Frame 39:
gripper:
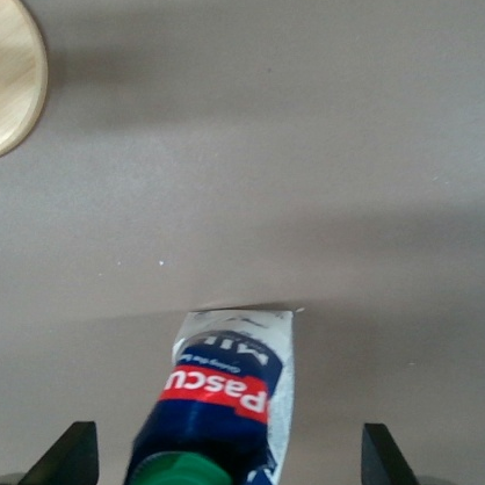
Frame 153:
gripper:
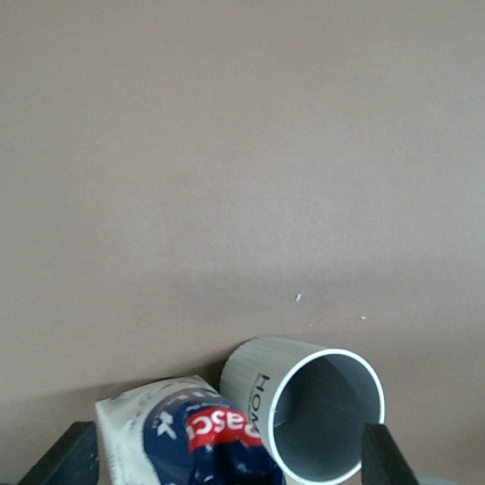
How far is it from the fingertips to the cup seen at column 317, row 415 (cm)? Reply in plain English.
The Euclidean distance from the gripper fingertips to the cup seen at column 317, row 415 is 17 cm.
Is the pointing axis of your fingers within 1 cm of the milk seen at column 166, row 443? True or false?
false
